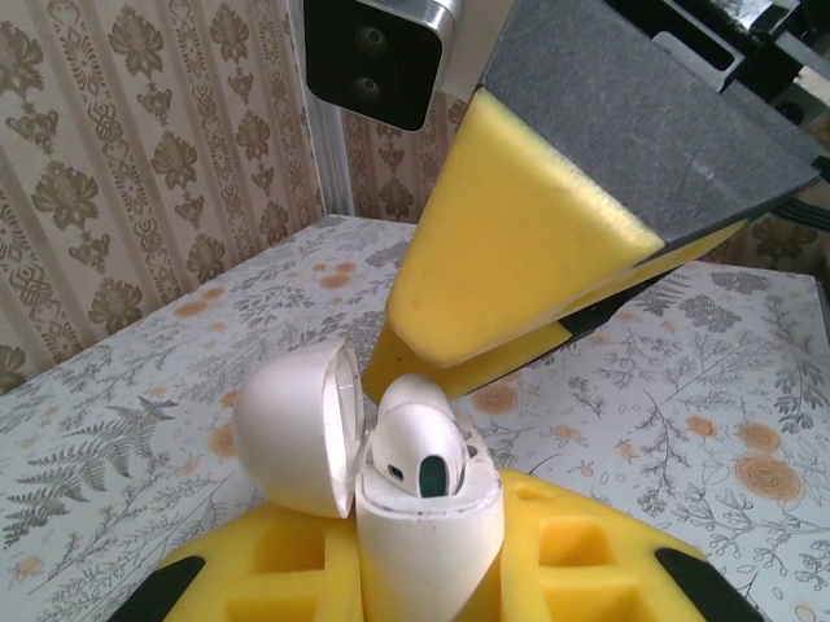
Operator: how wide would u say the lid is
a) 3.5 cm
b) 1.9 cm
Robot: b
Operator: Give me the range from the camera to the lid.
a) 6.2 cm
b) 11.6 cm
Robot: a
